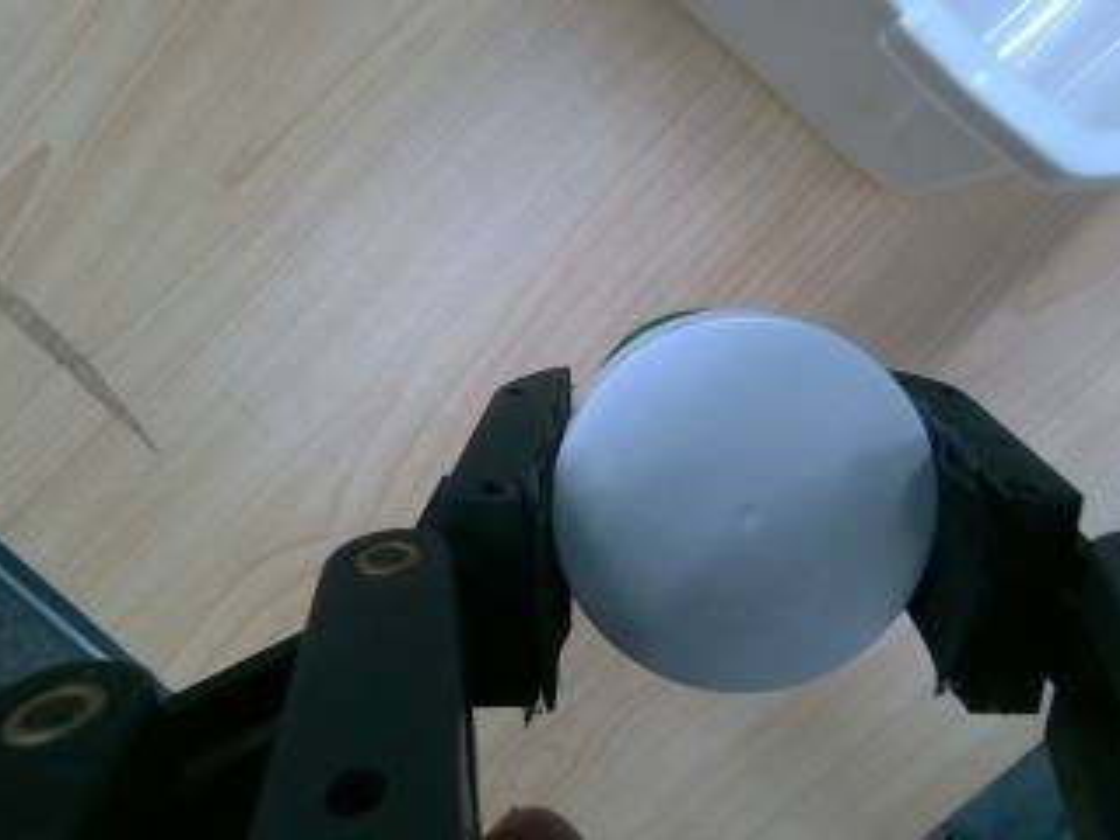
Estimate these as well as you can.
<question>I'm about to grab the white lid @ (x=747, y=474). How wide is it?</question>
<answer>4.4 cm.</answer>
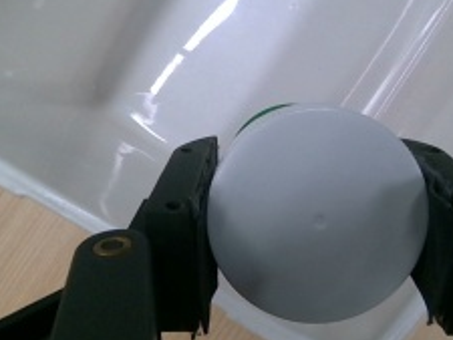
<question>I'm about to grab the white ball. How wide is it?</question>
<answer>4.5 cm.</answer>
